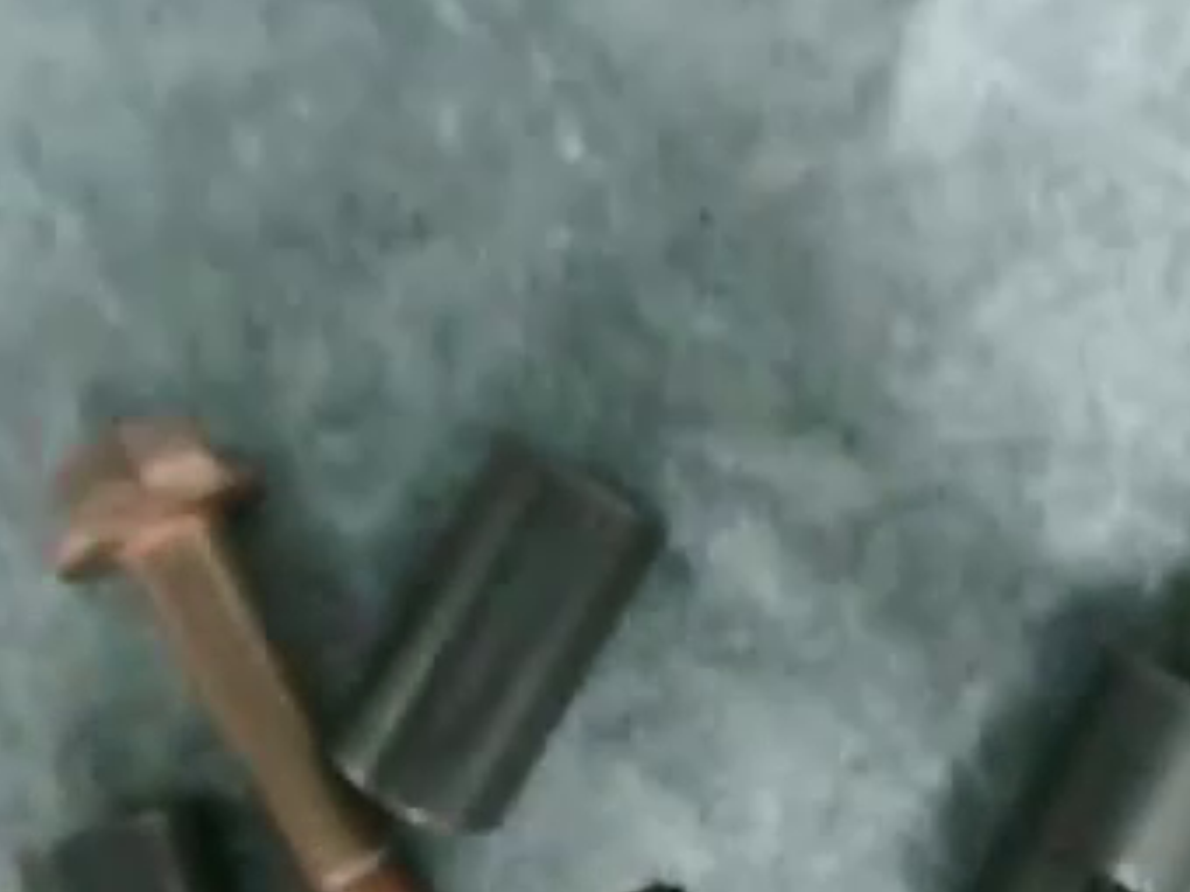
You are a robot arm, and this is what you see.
Does the dark metal sleeve at (533, 571) measure less than 4 centimetres from side to side?
A) No
B) Yes
B) Yes
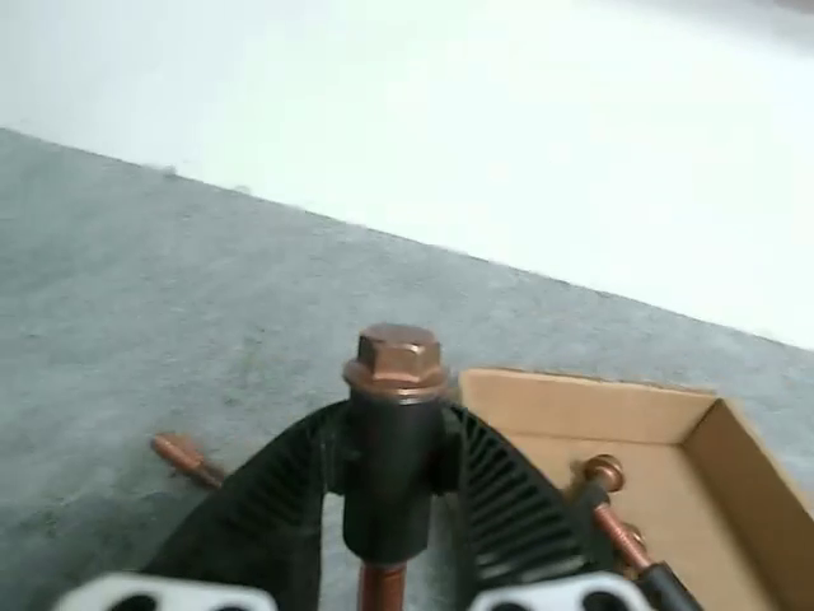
Does the bolt at (397, 363) measure less than 0.7 centimetres from side to side?
A) Yes
B) No
B) No
